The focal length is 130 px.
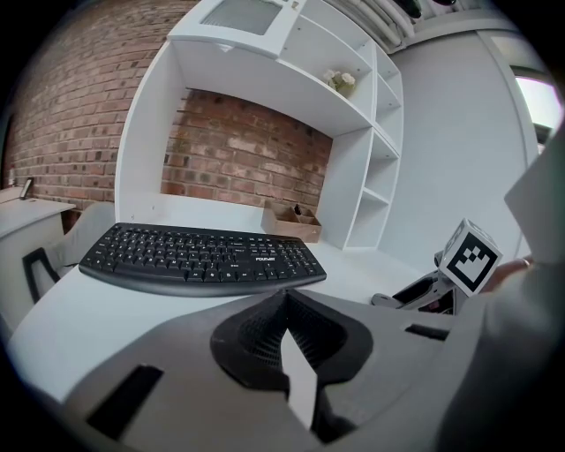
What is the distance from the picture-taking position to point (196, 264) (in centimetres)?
17.8

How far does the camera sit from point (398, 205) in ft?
1.796

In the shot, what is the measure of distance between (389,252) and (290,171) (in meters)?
0.651

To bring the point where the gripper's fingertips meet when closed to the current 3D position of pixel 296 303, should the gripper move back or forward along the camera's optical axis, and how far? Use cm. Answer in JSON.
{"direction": "back", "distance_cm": 1.9}

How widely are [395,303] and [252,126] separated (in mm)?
743

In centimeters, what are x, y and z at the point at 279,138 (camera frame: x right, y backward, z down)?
(-2.0, -56.6, -40.5)

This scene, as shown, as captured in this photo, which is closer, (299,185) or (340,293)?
(340,293)

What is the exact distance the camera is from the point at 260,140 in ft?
1.768

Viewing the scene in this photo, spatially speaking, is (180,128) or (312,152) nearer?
(180,128)

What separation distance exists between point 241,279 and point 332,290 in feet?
0.560

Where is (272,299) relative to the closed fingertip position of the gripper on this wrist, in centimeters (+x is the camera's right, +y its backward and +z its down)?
(-1.6, 1.9, 0.3)

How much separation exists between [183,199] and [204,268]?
381mm

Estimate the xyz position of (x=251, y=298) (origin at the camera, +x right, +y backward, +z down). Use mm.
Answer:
(-24, -91, 56)

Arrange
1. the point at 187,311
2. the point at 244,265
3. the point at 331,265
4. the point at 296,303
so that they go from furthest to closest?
the point at 331,265 > the point at 244,265 > the point at 187,311 > the point at 296,303

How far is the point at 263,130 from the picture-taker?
1.729ft

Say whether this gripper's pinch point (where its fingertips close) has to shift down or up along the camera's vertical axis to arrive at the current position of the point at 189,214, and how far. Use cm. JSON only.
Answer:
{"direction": "up", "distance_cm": 9.1}

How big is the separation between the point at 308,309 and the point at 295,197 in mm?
647

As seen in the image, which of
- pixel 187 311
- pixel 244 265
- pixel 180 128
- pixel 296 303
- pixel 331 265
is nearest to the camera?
pixel 296 303

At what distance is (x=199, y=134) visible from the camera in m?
0.431

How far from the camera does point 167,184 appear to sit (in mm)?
437

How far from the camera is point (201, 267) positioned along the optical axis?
6.95 inches

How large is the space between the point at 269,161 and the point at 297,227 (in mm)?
347

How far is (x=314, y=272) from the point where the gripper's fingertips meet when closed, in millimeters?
153

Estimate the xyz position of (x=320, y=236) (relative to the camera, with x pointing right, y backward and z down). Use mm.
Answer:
(176, -616, 58)

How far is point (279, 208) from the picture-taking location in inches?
20.72

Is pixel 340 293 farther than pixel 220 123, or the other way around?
pixel 220 123

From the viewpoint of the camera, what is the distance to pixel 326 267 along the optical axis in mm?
324
